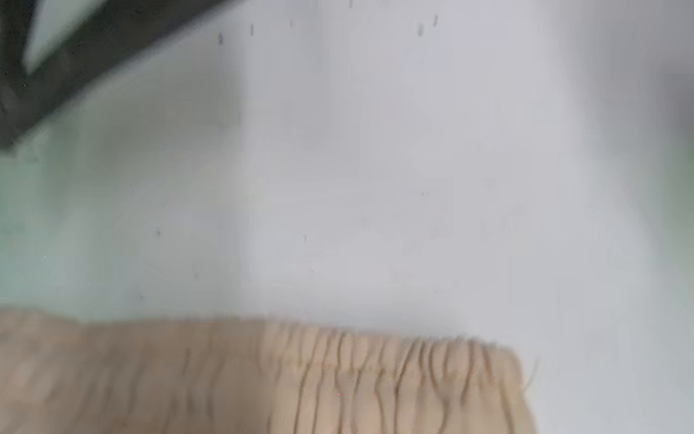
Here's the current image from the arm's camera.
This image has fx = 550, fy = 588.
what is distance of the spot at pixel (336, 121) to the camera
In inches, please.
8 inches
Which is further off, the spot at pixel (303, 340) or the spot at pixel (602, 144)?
the spot at pixel (602, 144)
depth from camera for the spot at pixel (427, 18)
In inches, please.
9 inches
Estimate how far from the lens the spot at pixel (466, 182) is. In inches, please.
7 inches
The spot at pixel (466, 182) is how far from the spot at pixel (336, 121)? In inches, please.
2 inches
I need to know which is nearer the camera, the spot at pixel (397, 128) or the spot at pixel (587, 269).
the spot at pixel (587, 269)
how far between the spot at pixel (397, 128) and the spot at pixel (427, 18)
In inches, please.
2 inches
